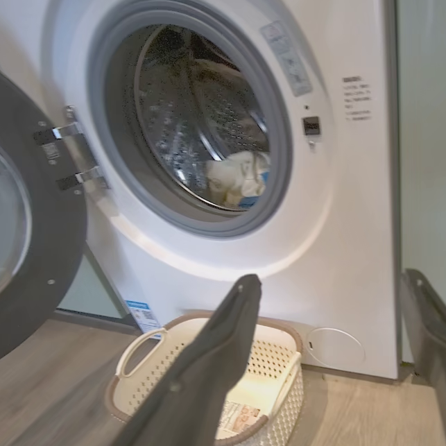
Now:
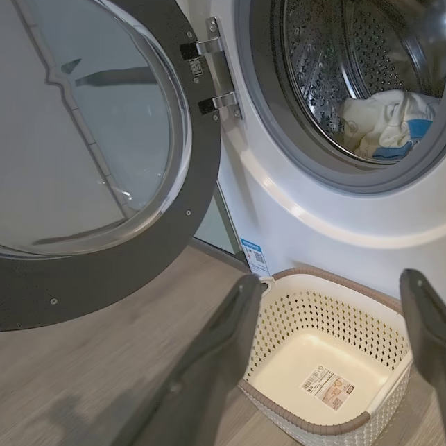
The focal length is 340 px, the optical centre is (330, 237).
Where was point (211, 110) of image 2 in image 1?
[72, 186]
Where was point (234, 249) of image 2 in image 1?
[121, 314]
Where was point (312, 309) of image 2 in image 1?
hidden
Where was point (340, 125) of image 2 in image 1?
[207, 183]
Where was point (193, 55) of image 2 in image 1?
[48, 140]
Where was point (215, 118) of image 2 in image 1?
[77, 192]
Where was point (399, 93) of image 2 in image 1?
[249, 153]
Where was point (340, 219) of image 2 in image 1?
[217, 262]
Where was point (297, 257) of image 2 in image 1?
[185, 305]
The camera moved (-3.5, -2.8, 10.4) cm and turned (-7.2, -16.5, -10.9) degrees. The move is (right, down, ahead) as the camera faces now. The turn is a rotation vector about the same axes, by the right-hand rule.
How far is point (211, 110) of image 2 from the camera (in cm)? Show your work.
In image 1: (72, 186)
Lens distortion: too large to triangulate
Depth by eye ≈ 50.5 cm
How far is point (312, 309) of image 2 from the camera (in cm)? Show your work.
In image 1: hidden, so can't triangulate
Depth by eye ≈ 65.7 cm
